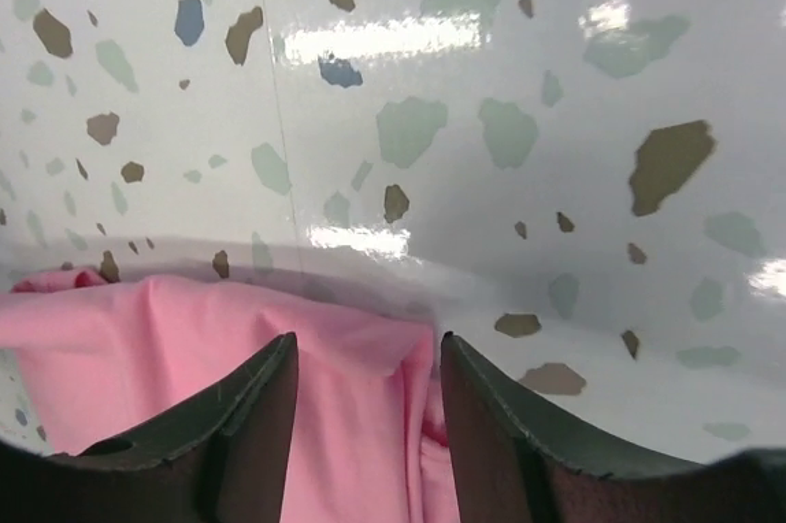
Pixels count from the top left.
The horizontal offset in the image from the tool tip to the pink cloth at [110, 353] is ten centimetres to the left.
The distance between the lens and the pink cloth at [110, 353] is twenty-one centimetres.
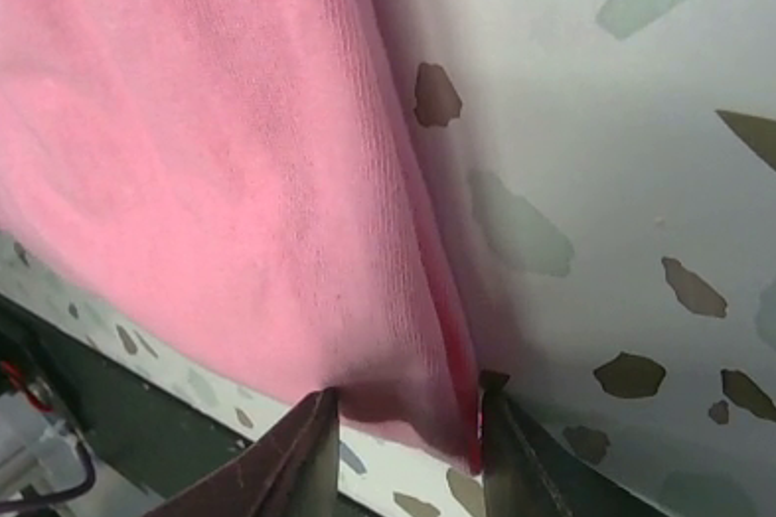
The horizontal offset in the image from the tool tip to the pink cloth at [113, 22] is five centimetres to the left.
The distance between the lens and the pink cloth at [113, 22] is twelve centimetres.
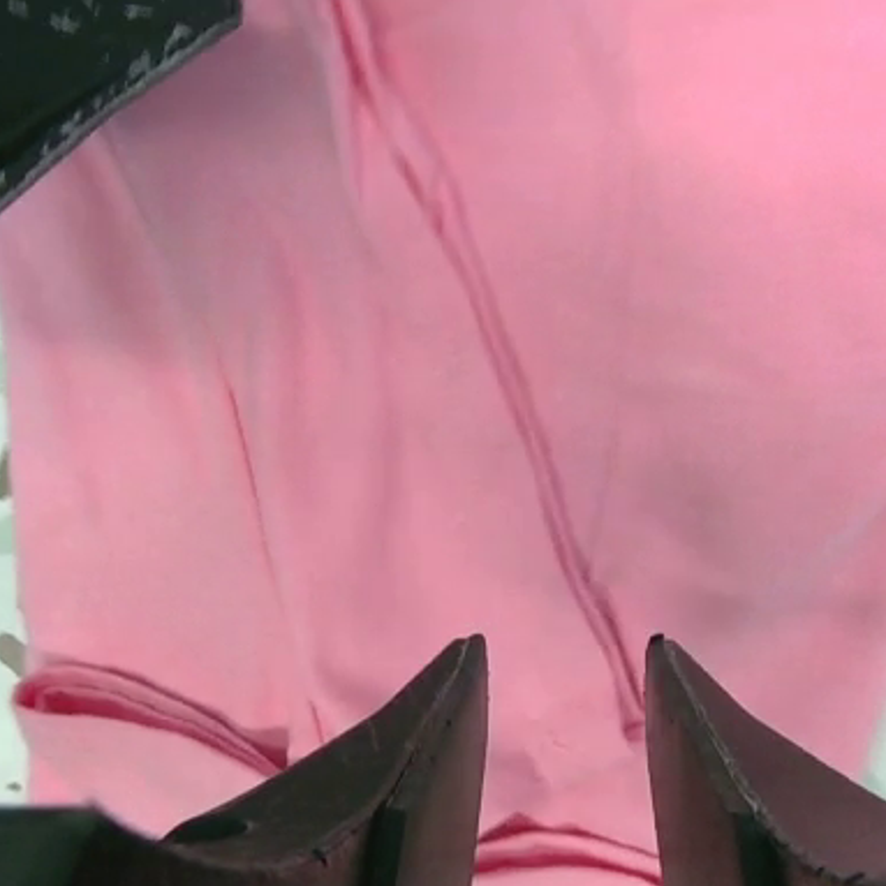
The distance between the lens and the pink cloth at [556, 315] is eighteen centimetres.
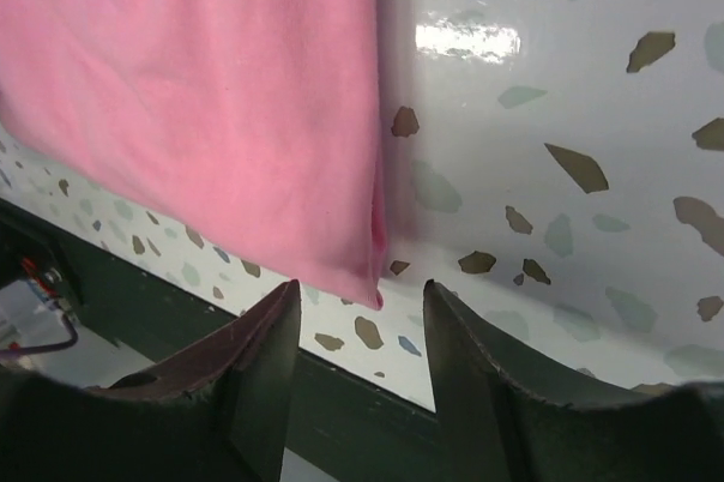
The distance between the lens and the pink cloth at [197, 71] is fifteen centimetres.
